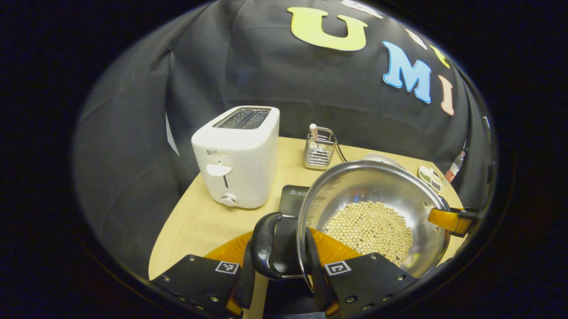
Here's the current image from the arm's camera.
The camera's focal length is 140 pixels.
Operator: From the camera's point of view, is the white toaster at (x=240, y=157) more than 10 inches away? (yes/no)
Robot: No.
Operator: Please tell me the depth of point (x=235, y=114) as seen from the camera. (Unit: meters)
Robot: Maybe 0.278 meters.
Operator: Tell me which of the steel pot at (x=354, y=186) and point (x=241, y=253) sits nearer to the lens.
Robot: That's point (x=241, y=253).
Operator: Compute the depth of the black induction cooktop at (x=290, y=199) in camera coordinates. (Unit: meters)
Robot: Somewhere near 0.247 meters.
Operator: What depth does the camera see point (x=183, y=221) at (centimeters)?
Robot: 21.0 centimeters, roughly.
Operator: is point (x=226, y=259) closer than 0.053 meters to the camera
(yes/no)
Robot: No.
